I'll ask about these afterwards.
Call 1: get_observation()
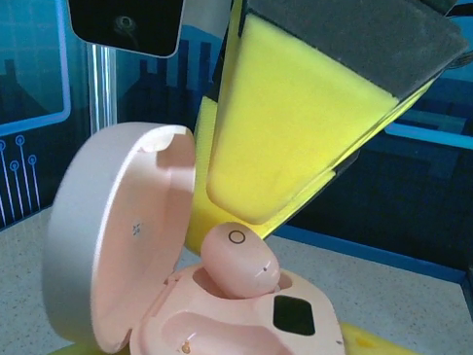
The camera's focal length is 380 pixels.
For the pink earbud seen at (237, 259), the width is 1.5 cm.
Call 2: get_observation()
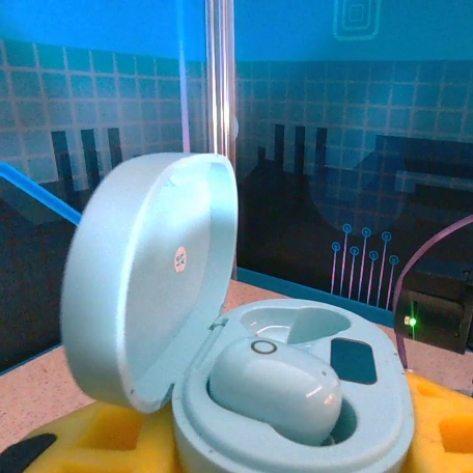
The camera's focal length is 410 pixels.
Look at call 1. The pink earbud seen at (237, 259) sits 8.4 cm from the camera.
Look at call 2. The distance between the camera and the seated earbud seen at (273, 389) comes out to 5.6 cm.
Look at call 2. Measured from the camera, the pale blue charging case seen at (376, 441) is 5.4 cm away.
